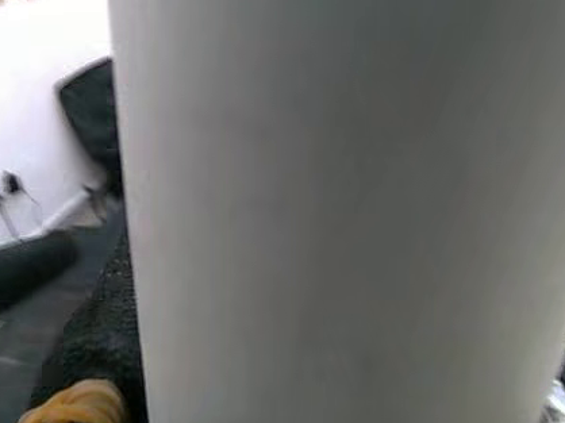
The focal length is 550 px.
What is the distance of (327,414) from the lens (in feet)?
0.19

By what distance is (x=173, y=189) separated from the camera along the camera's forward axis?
2.10 inches

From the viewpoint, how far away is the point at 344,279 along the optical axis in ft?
0.17

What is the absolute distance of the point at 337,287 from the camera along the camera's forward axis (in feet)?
0.17

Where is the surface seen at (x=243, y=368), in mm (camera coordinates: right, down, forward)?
(-4, 16, 57)

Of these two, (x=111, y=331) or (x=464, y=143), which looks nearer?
(x=464, y=143)

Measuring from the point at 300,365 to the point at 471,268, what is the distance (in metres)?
0.02

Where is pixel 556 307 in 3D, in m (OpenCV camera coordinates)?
(0.027, 0.010, 0.058)

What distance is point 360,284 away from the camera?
0.05 metres

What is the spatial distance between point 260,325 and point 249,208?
0.01 m

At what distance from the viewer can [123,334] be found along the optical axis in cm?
6.8

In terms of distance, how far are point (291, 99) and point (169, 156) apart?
0.046 feet

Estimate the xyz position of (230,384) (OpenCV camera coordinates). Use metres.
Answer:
(-0.006, 0.018, 0.058)

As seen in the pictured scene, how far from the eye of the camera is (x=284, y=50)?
44 millimetres

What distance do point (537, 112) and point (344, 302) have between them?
2.3cm

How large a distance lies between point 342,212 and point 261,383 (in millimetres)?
21

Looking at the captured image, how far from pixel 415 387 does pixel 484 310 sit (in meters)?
0.01

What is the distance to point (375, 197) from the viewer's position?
0.05 meters

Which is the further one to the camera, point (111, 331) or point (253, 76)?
point (111, 331)

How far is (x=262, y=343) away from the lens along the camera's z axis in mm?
55
